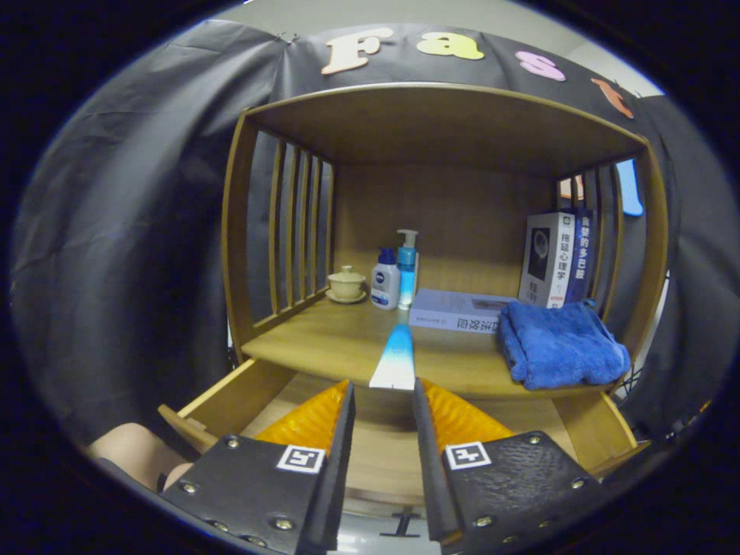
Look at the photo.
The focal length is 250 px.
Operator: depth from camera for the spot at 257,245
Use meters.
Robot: 0.704 m.
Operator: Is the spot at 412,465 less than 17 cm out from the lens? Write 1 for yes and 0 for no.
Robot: 0
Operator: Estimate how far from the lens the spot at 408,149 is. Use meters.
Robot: 0.434 m.
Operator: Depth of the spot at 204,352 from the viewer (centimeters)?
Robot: 63.6 cm.
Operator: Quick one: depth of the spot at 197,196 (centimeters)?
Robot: 55.8 cm.
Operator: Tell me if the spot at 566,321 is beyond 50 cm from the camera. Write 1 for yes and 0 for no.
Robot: 0
